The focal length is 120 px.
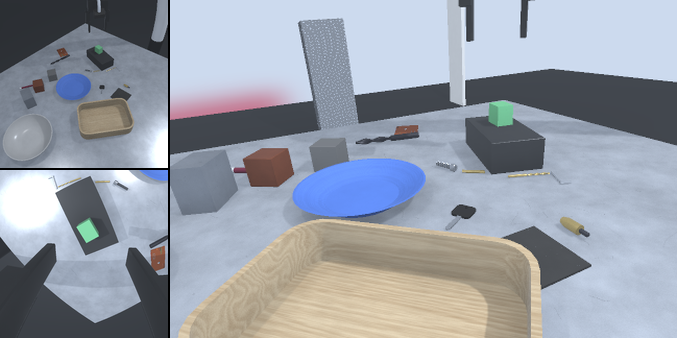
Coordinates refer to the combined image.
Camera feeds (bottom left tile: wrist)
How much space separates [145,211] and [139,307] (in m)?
1.407

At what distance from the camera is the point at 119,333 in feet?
5.213

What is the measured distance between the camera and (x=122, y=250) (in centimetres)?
32.2

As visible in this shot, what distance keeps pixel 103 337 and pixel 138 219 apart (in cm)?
210.2

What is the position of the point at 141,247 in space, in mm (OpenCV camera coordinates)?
(167, -17, 313)

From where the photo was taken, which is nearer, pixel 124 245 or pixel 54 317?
pixel 124 245

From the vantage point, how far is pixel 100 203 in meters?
0.227

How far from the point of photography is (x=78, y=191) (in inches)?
8.68

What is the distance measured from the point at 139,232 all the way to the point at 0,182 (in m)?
0.464

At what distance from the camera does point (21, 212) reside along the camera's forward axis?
299 mm

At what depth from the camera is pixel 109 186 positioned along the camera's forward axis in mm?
253

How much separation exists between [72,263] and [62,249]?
55 mm

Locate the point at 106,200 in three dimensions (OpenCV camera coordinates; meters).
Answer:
(0.056, -0.134, 0.269)

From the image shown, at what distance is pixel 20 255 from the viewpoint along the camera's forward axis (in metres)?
0.363

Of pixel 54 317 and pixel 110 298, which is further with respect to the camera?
pixel 54 317

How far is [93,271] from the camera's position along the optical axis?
36.0 cm
